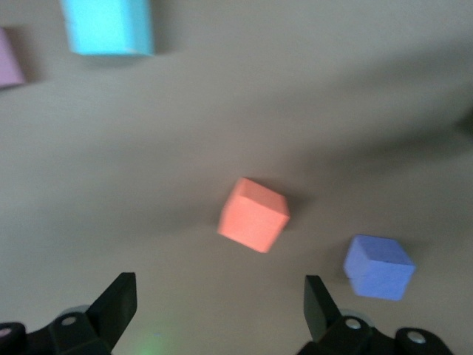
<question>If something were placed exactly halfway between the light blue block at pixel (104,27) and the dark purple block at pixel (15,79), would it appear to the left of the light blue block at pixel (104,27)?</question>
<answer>Yes.</answer>
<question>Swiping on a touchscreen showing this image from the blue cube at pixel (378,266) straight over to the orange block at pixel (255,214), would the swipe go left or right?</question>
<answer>Left.</answer>
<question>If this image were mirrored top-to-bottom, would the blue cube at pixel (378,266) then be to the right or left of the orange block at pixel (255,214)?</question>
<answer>Right.</answer>
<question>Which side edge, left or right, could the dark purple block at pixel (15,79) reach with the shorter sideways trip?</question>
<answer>Left.</answer>
